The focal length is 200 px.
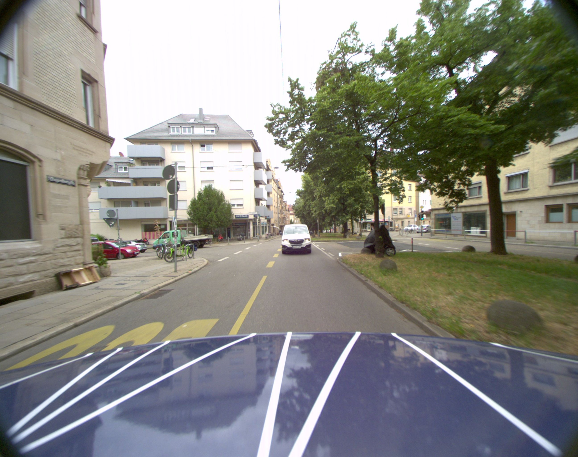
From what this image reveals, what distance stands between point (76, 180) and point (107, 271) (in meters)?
3.10

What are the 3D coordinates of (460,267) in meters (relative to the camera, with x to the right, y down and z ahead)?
(5.50, 1.17, 6.54)

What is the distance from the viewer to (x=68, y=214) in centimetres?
588

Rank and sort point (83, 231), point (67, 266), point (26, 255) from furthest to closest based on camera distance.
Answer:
1. point (83, 231)
2. point (67, 266)
3. point (26, 255)

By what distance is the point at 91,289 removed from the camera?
19.6ft

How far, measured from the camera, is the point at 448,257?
911cm

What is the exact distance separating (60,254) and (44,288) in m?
0.93

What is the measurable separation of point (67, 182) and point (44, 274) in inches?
102

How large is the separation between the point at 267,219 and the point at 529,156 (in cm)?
3695

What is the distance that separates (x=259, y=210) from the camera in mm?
32799

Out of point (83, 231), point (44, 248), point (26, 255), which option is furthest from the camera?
point (83, 231)

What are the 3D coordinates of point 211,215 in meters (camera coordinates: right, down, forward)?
(-9.95, -1.96, 25.66)

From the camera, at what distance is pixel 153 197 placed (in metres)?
28.7

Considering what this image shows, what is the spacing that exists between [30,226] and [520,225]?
2805 centimetres

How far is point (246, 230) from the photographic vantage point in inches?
1414

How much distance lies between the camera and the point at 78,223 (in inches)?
245

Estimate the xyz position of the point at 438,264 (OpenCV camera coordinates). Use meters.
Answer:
(5.22, 1.19, 7.13)

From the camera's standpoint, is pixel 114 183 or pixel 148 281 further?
pixel 114 183

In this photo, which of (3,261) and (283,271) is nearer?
(3,261)

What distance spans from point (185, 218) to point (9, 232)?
27471mm

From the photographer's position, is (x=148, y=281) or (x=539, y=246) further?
(x=539, y=246)

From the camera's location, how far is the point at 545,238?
49.4ft

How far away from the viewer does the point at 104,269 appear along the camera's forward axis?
709cm
